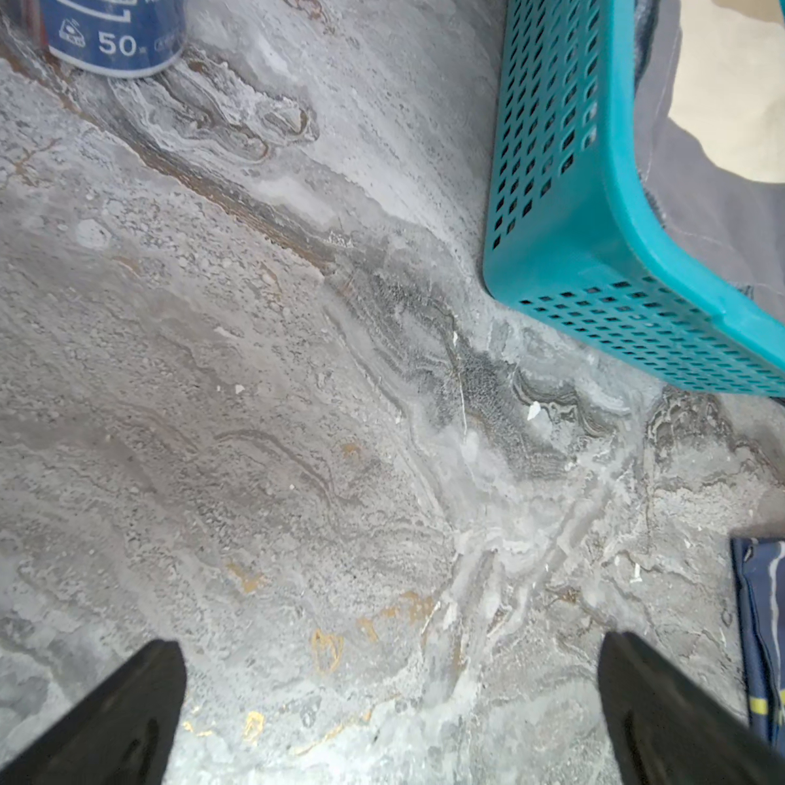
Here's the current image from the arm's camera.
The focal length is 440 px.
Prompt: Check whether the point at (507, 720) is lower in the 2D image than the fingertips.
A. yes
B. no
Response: A.

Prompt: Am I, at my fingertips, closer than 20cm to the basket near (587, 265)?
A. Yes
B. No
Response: A.

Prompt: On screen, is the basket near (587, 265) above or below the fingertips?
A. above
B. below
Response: A.

